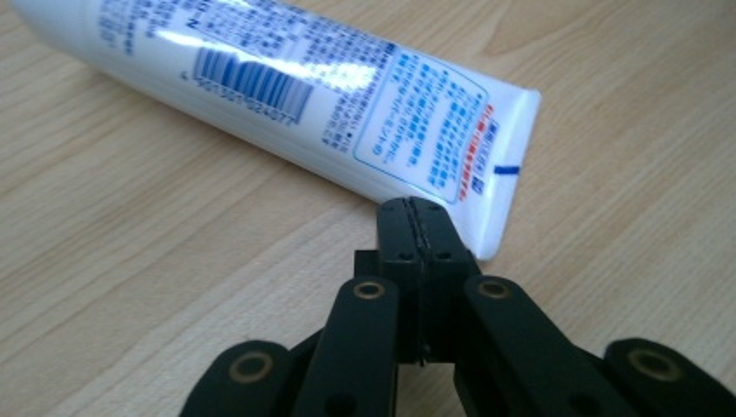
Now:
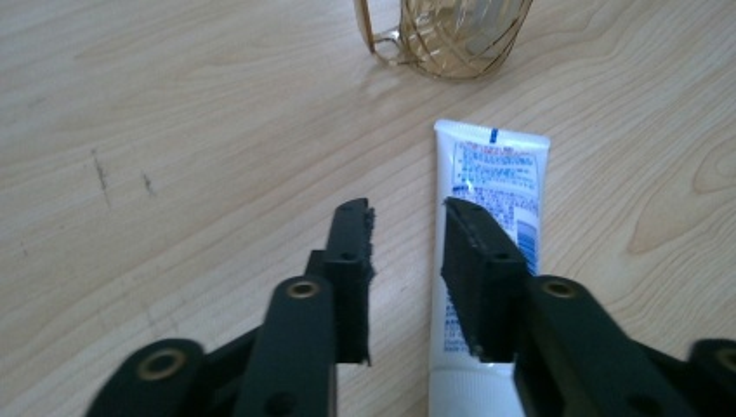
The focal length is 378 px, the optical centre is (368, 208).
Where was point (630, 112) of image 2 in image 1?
out of view
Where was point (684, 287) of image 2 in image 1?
[551, 88]
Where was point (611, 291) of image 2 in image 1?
hidden
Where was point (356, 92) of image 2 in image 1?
out of view
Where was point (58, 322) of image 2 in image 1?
out of view
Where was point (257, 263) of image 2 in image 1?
out of view
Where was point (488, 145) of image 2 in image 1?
out of view
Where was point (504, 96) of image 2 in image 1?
out of view
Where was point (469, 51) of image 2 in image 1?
out of view
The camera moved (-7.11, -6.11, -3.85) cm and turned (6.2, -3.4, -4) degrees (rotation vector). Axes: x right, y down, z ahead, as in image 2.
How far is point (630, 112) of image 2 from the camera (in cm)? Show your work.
In image 1: out of view, so can't triangulate
Depth by eye ≈ 22.1 cm
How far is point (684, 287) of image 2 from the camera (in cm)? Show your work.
In image 1: (551, 88)
Lens distortion: small
Corrected for the turn = (551, 88) rotated by (-6.2, 3.4, 4) degrees = (581, 142)
Disparity in y = 142 - 287 = -145 px
Pixels from centre = 142 - 208 = -66 px
Depth = (focal length * move down - pixels from centre * move ahead) / disparity = (378 * (-6.11) - (-66) * (-3.85)) / (-145) = (-2309.58 - 254.1) / (-145) = -2563.68 / (-145) = 17.7 cm
